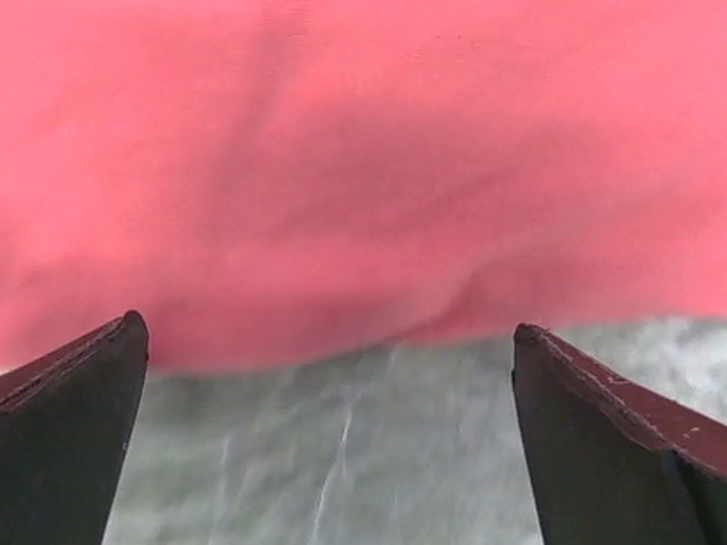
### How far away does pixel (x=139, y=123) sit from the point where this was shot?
16.3 cm

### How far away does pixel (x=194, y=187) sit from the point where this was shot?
16.9 cm

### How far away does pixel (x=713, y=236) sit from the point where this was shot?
21.1 cm

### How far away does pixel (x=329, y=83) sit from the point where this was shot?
17.2 cm

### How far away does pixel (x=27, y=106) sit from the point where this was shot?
15.6 cm

